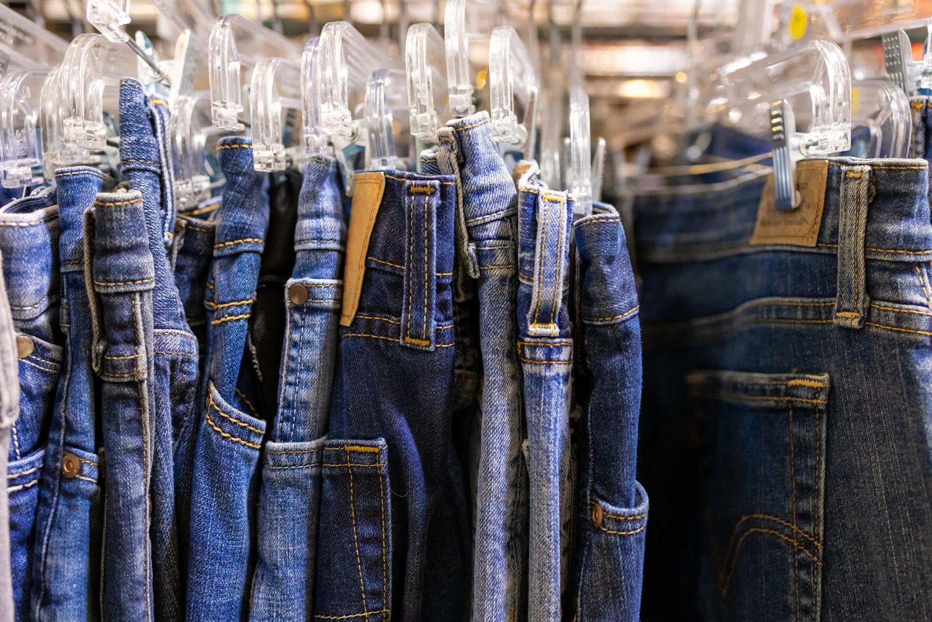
**Question:** The belt loop @ (x=419, y=264) — how long is it? Say it as you would aloud.
**Answer:** Five centimetres.

**Question:** Can you tell how far the fabric tag @ (x=359, y=237) is from the camera? Say it as you would aloud.
**Answer:** Twenty-five centimetres.

**Question:** Could you estimate how far the belt loop @ (x=419, y=264) is from the camera? Say it as you would aloud.
**Answer:** Twenty-four centimetres.

